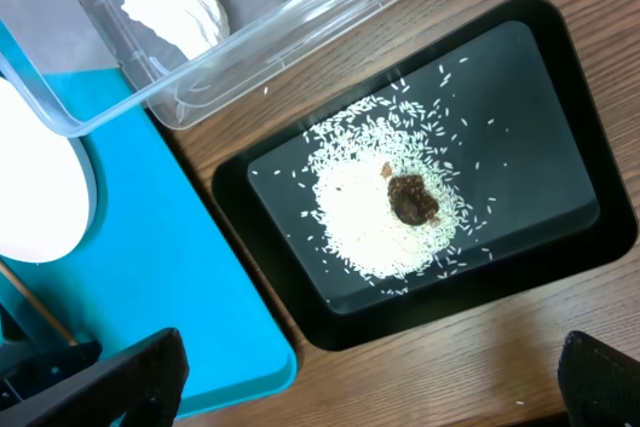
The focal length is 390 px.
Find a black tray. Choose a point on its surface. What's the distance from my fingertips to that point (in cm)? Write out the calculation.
Where the fingertips would meet: pixel (369, 351), depth ≈ 9.5 cm
Black tray: pixel (560, 229), depth ≈ 30.8 cm
Ahead = object depth - fingertip depth = 30.8 - 9.5 = 21.3 cm
Right of the fingertips ≈ 15.0 cm
Down from the fingertips ≈ -1.8 cm
Total distance = √(ahead² + right² + down²) = √(21.3² + 15.0² + (-1.8)²) = 26.1 cm
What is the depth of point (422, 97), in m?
0.290
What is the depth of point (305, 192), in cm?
33.5
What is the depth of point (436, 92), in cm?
28.7
